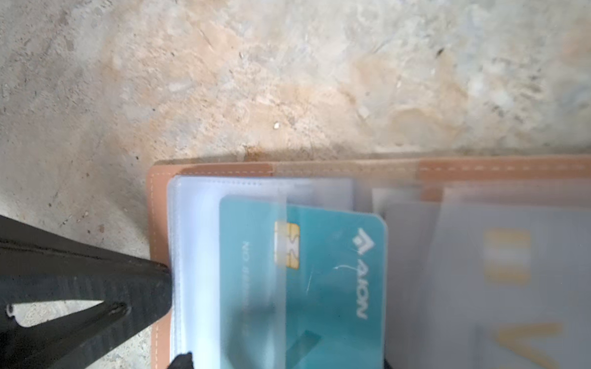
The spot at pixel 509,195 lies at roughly 0.085 metres from the camera.
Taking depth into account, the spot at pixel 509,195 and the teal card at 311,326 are 0.058 metres apart.
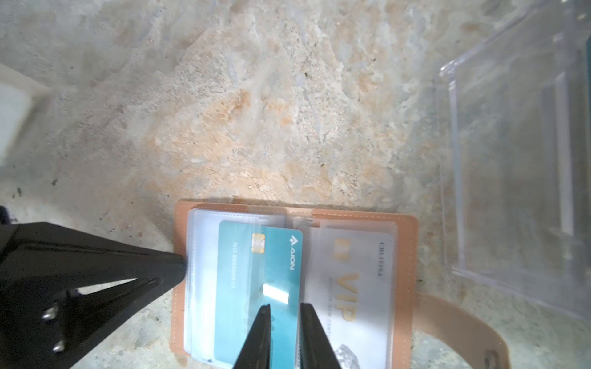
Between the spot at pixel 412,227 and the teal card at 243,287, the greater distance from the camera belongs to the teal card at 243,287.
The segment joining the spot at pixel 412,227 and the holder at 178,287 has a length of 0.167 metres.
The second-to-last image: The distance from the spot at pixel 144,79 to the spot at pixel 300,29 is 0.071 metres.
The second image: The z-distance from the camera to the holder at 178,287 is 0.158 metres.
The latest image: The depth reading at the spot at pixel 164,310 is 0.163 metres.
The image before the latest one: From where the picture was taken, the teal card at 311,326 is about 0.086 metres away.
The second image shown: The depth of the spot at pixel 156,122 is 0.162 metres.
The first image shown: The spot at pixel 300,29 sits 0.106 metres from the camera.
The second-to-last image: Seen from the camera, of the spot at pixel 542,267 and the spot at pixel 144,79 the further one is the spot at pixel 144,79.
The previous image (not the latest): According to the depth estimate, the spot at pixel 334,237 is 0.081 metres from the camera.
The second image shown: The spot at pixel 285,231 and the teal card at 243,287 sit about 0.049 metres from each other.
